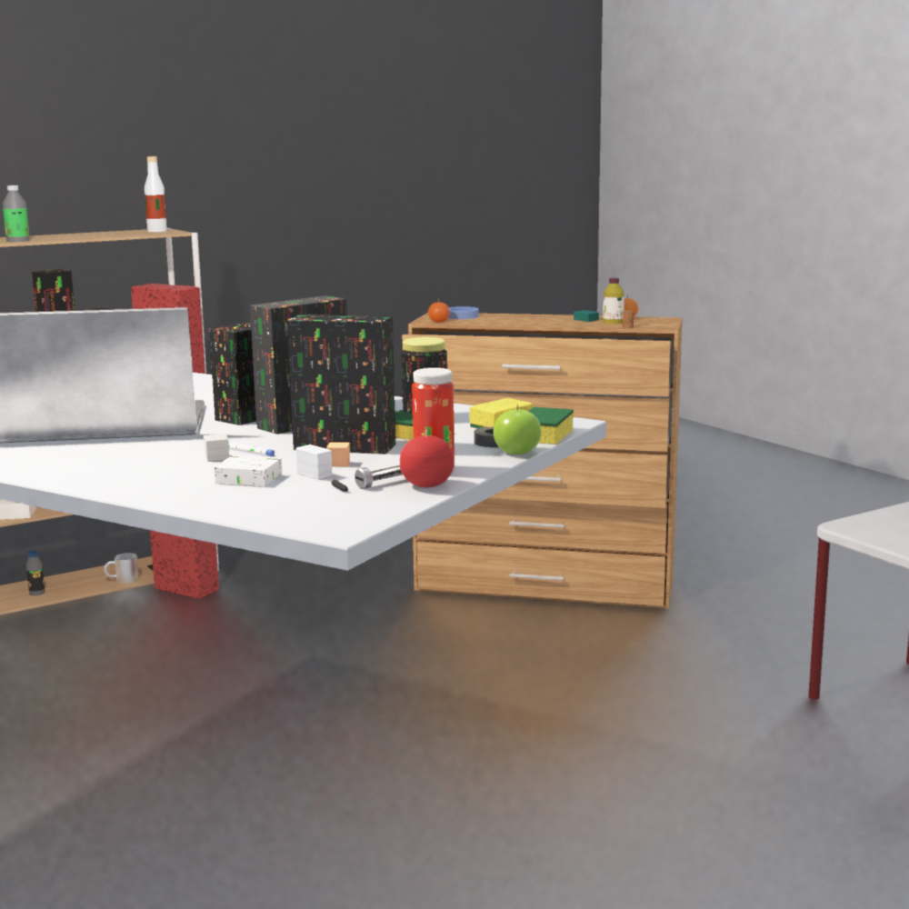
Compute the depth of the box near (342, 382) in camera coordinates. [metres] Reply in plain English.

Close to 1.99m.

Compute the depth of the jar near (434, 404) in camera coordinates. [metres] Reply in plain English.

Close to 1.85m.

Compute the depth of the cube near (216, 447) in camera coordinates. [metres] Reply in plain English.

Close to 1.97m.

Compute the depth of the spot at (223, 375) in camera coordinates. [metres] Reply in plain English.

Close to 2.21m.

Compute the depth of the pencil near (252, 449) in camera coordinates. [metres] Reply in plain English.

Close to 2.02m.

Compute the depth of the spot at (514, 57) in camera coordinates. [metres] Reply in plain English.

Close to 6.10m.

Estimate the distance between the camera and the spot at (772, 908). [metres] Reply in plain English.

I'd say 2.36m.

